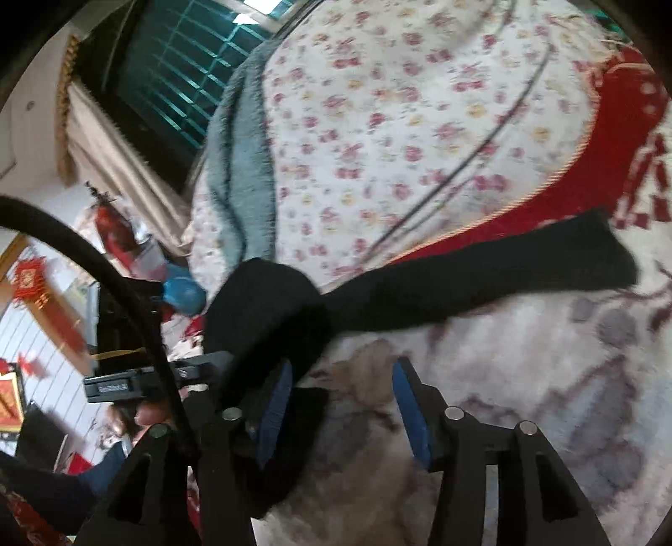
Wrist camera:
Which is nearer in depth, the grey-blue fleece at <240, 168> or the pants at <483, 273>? the pants
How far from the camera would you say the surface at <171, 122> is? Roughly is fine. ~41 in
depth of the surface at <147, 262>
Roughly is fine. ~38 in
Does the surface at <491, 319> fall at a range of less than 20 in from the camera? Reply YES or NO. YES
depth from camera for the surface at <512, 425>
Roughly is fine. ~4 in
